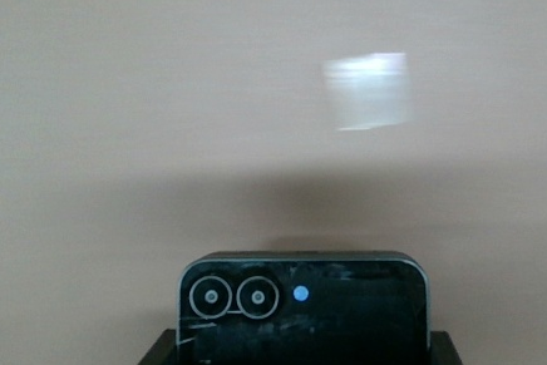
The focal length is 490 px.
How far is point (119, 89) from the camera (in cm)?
20.6
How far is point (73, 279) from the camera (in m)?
0.212
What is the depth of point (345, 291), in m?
0.134
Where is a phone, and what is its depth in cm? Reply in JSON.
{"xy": [302, 348], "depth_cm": 13.2}
